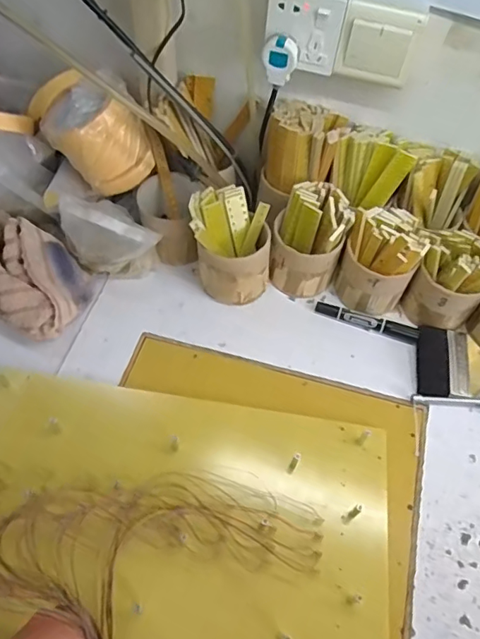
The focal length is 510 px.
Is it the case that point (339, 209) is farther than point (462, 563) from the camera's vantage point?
Yes

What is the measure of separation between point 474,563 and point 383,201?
45.6cm

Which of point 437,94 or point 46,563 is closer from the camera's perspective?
point 46,563

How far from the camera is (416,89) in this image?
64.3 centimetres

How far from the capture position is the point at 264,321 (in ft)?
2.31

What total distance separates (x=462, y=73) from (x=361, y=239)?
0.23 meters

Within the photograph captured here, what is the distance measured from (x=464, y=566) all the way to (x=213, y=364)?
364 mm

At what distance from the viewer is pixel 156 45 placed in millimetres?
640

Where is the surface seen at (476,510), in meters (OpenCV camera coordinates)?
(0.270, 0.218, 0.586)

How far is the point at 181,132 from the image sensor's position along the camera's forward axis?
2.296ft

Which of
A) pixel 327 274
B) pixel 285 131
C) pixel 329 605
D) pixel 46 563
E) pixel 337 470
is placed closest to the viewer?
pixel 46 563

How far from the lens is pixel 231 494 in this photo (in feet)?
1.82

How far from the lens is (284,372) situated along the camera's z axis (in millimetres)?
664

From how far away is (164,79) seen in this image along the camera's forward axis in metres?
0.67

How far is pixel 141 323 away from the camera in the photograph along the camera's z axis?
0.70m

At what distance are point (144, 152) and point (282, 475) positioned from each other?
0.46m

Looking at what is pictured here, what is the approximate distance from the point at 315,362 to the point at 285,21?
0.41 metres

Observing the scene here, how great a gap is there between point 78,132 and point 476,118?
19.80 inches

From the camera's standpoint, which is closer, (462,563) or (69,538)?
(69,538)

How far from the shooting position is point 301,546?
53.2cm

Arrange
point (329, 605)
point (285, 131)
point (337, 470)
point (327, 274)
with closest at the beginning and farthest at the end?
point (329, 605) → point (337, 470) → point (285, 131) → point (327, 274)

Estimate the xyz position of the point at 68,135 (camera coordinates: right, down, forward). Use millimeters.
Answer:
(-220, -236, 658)

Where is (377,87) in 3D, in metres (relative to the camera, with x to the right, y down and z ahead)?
(0.171, -0.290, 0.640)
